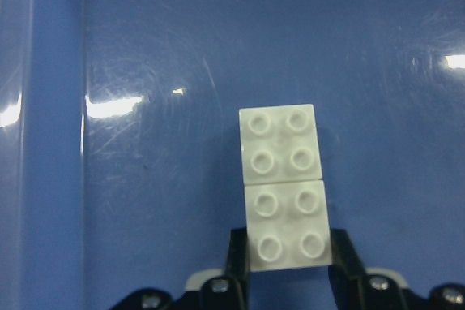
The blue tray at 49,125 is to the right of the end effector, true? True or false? false
